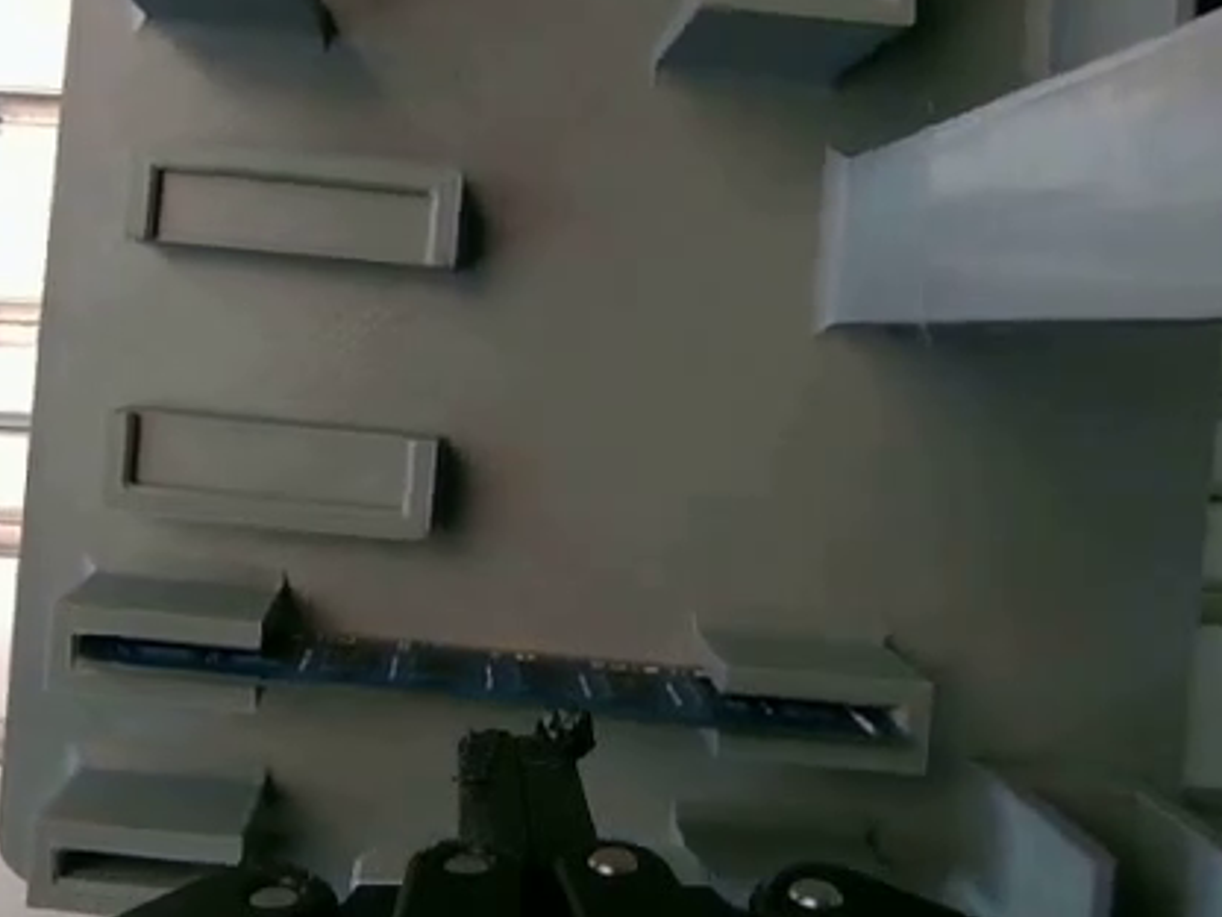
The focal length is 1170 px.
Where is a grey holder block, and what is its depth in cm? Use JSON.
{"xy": [283, 204], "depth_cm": 20.3}
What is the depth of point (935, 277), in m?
0.165
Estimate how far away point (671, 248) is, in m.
0.213
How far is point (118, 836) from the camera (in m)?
0.189
